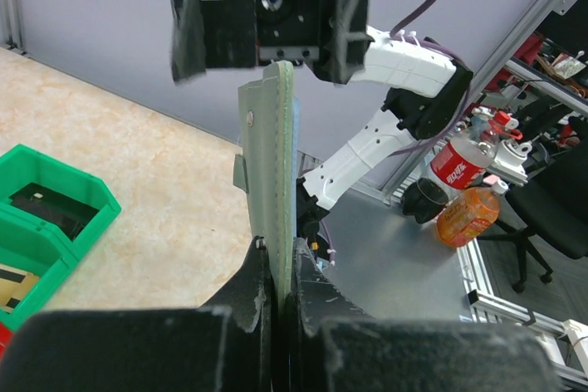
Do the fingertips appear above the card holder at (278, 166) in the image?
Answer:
no
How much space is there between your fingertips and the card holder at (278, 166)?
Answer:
about 5.2 centimeters
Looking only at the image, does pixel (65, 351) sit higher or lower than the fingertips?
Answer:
lower
